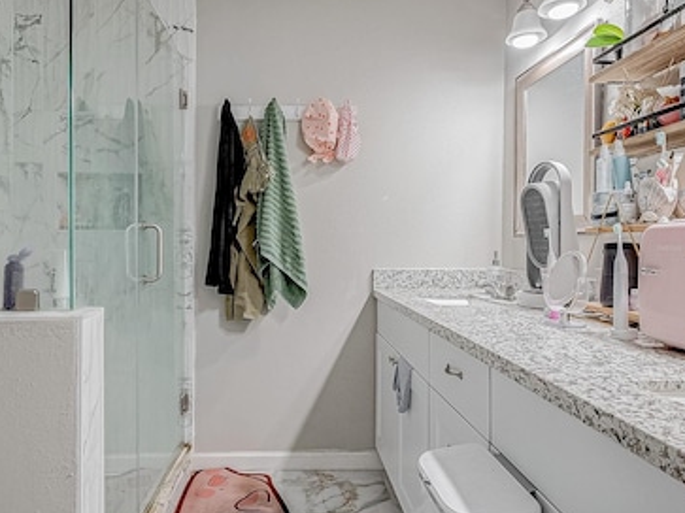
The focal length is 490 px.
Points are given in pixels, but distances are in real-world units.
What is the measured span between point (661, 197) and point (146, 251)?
1595mm

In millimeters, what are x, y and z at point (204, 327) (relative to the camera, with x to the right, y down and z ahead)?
(-687, 344, 2348)

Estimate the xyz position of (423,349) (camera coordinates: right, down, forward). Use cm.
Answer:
(24, 29, 158)

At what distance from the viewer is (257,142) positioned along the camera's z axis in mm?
2267

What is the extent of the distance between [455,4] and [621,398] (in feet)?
7.29

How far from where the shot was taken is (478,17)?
2437 millimetres

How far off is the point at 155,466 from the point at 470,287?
1.61 metres

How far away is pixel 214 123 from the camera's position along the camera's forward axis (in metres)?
2.31

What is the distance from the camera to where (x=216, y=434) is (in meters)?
2.36

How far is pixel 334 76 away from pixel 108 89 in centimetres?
125

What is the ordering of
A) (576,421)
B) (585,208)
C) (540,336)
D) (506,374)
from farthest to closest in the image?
(585,208), (540,336), (506,374), (576,421)

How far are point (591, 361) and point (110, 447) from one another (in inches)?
46.1

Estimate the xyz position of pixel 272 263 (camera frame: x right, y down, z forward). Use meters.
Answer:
(-0.33, 0.03, 2.23)

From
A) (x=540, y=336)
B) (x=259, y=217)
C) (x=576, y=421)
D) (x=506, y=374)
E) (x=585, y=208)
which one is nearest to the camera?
(x=576, y=421)

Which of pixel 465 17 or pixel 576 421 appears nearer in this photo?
pixel 576 421

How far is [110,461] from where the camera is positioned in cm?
125

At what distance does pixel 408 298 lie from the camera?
80.8 inches

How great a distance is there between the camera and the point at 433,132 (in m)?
2.44

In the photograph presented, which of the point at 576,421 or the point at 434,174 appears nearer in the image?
the point at 576,421

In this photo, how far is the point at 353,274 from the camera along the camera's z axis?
2415 millimetres

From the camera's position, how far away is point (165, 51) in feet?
6.78

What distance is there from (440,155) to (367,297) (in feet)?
2.57

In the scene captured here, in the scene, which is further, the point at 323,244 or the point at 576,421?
the point at 323,244
